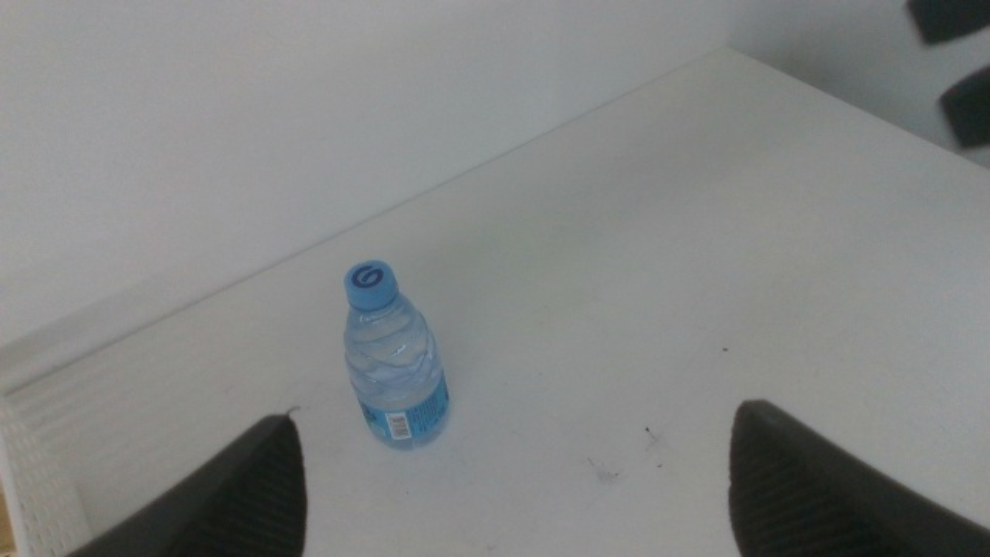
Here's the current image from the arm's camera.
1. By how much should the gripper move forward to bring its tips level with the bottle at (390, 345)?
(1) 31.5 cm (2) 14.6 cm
1
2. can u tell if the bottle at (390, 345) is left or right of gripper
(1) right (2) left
2
